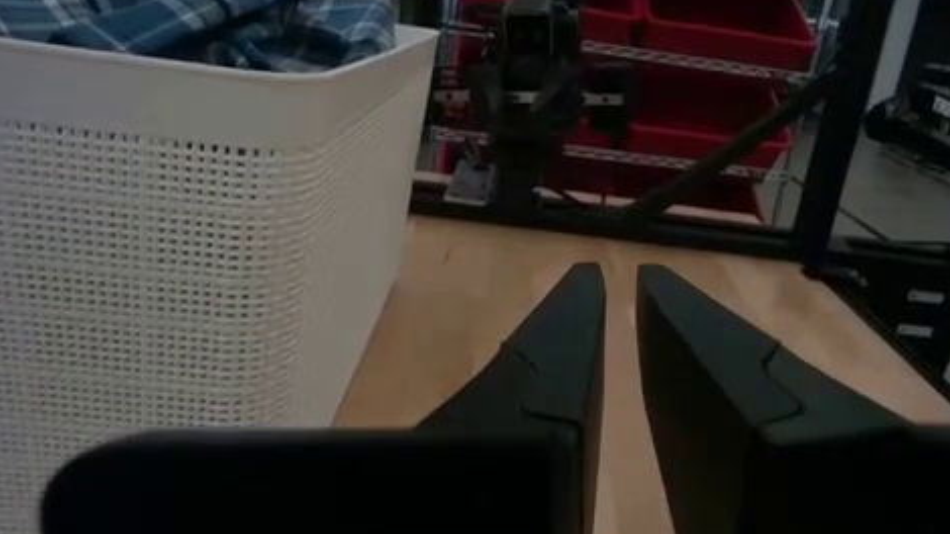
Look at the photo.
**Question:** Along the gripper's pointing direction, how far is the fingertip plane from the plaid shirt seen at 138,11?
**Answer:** 16 centimetres.

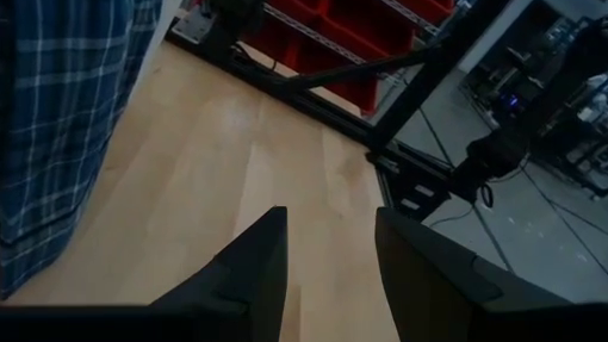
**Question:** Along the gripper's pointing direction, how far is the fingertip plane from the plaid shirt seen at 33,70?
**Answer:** 10 centimetres.

